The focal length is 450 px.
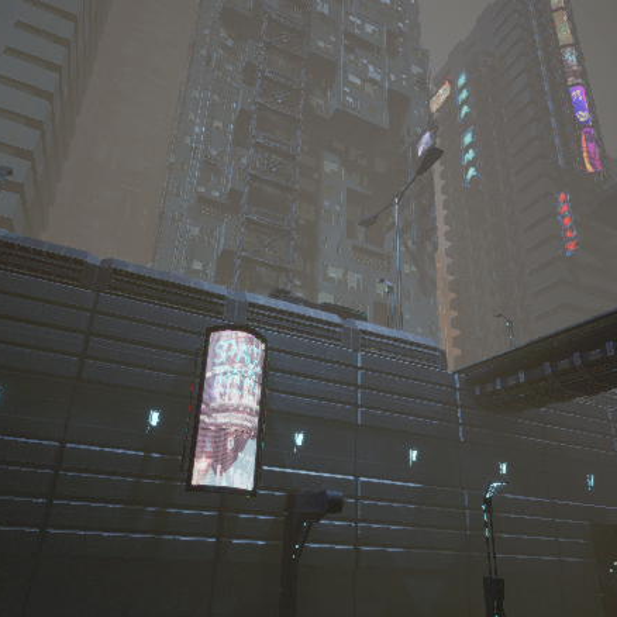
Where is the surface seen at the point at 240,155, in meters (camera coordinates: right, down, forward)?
(-6.43, -13.74, 42.92)

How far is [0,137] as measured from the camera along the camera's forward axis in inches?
1305

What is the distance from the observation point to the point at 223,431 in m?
17.7

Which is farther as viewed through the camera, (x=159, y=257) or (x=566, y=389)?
(x=159, y=257)

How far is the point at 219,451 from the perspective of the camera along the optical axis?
17.3 m

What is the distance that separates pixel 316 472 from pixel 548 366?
1114cm

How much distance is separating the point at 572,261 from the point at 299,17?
136 feet

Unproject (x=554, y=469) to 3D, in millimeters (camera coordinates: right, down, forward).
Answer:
(13529, 9034, 25017)

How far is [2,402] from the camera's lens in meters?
14.7

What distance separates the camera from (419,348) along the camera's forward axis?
79.9 feet

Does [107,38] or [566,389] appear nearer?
[566,389]

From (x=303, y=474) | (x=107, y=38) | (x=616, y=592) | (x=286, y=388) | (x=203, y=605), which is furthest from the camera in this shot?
(x=107, y=38)

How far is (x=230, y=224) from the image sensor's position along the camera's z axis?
3736 cm

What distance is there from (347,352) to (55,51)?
119 feet

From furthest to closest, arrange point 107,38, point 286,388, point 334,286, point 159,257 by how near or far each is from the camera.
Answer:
point 107,38, point 334,286, point 159,257, point 286,388

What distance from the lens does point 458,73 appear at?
82.6 m

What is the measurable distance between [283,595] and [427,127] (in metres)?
45.0

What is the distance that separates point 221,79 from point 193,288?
109 ft

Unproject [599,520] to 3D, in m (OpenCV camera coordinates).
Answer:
(15.99, 11.80, 24.79)

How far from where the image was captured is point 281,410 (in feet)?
62.2

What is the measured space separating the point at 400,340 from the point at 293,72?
3553 cm

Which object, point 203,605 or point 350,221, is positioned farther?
point 350,221

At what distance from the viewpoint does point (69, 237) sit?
2560 inches
